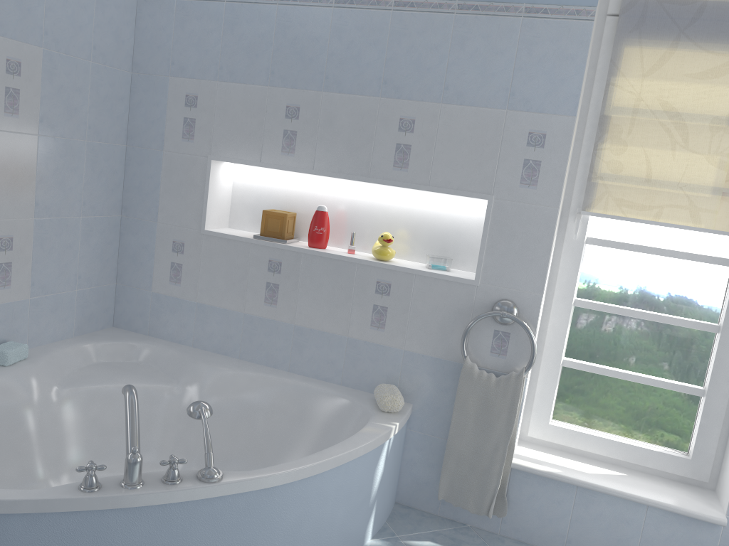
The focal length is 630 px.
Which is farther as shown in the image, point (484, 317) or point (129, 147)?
point (129, 147)

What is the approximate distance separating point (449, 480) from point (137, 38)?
2384 millimetres

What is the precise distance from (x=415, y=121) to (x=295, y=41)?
0.62 metres

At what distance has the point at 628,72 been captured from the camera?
2370 mm

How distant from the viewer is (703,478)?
2.45 meters

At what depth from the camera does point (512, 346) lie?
2.46 m

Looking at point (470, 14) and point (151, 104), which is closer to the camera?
point (470, 14)

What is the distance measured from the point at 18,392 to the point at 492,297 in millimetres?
1836

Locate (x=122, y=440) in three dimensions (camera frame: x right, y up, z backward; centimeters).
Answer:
(-100, -69, -260)

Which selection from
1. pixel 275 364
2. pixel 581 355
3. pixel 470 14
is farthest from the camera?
pixel 275 364

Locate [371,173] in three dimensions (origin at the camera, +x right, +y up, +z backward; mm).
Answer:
(28, 408, -2577)

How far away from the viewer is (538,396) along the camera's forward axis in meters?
2.63

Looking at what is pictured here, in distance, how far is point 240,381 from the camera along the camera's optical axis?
272 centimetres

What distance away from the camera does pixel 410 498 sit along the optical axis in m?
2.67

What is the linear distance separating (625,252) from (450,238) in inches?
27.3

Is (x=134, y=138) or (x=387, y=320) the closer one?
(x=387, y=320)

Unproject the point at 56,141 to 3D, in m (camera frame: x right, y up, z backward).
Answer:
(-1.26, 0.54, -2.59)

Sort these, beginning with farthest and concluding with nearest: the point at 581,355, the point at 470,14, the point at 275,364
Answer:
the point at 275,364 → the point at 581,355 → the point at 470,14

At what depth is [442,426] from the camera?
2590 millimetres

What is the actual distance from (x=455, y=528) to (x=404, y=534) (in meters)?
0.23

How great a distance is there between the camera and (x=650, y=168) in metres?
2.38

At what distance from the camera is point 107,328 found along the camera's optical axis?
10.1ft

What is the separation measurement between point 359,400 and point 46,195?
1537 mm
